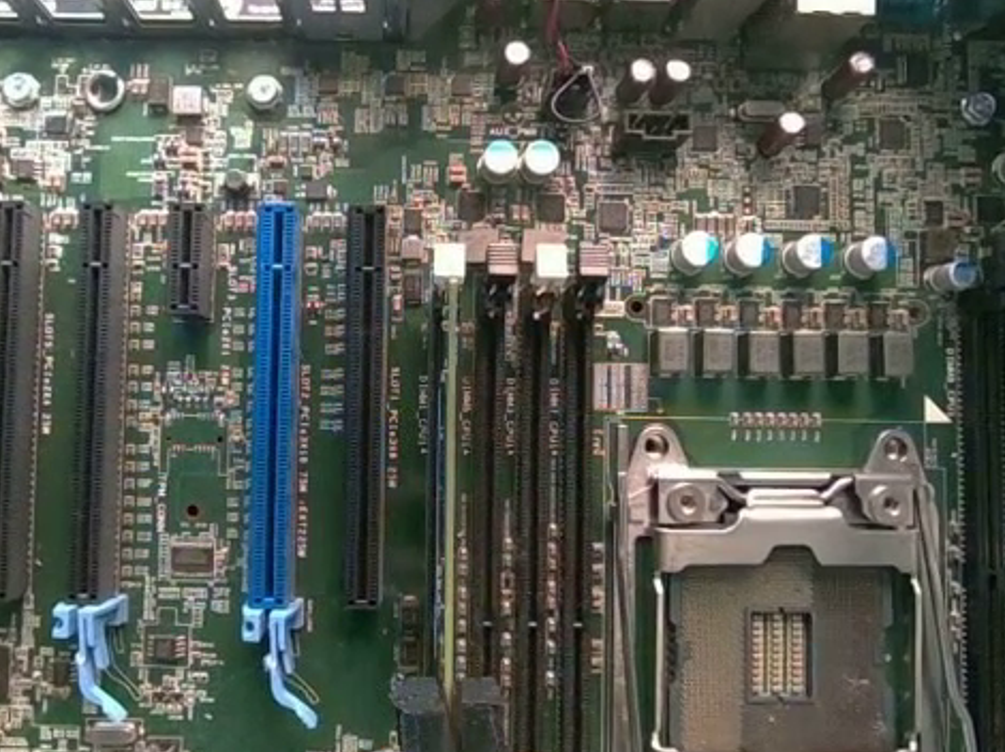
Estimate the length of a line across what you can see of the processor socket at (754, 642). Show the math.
Physical span ≈ 7.7 cm
Edge pixels: (613, 641), (944, 644)
Apparent span = √((944 − 613)² + (644 − 641)²) = 331 px
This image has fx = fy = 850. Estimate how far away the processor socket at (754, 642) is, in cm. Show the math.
Depth = focal length × physical span / apparent span = 850 × 7.7 / 331 = 19.8 cm
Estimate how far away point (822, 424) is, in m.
0.197
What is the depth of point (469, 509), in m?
0.194
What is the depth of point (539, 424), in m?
0.195
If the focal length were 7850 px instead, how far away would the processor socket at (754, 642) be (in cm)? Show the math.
Depth = focal length × physical span / apparent span = 7850 × 7.7 / 331 = 182.6 cm
